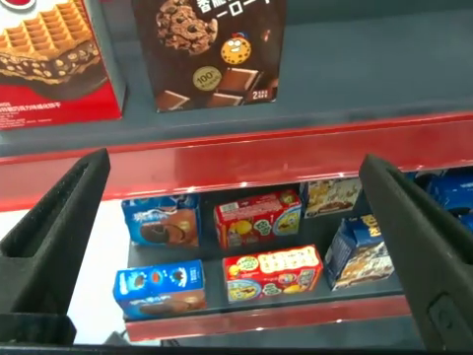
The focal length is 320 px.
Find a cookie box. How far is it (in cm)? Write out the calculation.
Position in the image: (208, 49)
Edge pixels: (144, 56), (281, 56)
Span in the image = 281 - 144 = 137 px
Real span ≈ 9.0 cm
Depth = focal length * real span / span in the image = 320 * 9.0 / 137 = 21.0 cm
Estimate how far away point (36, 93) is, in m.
0.218
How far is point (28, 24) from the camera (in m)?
0.184
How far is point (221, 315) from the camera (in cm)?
52.6
